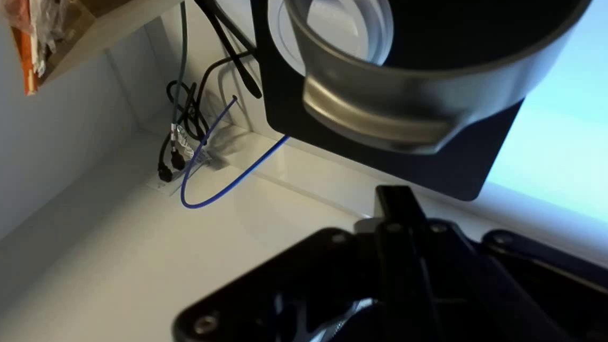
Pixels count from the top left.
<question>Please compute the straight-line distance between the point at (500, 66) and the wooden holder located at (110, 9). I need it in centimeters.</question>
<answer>Just about 26.1 cm.</answer>
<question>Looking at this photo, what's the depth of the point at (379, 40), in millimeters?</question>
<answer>That's 250 mm.</answer>
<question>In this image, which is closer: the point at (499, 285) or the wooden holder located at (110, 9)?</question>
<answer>That's the point at (499, 285).</answer>
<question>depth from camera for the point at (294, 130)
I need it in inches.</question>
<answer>The point at (294, 130) sits about 14.6 in away.</answer>
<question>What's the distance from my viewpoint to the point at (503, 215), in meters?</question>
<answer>Roughly 0.793 m from the viewpoint.</answer>
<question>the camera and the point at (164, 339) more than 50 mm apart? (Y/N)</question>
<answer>Y</answer>
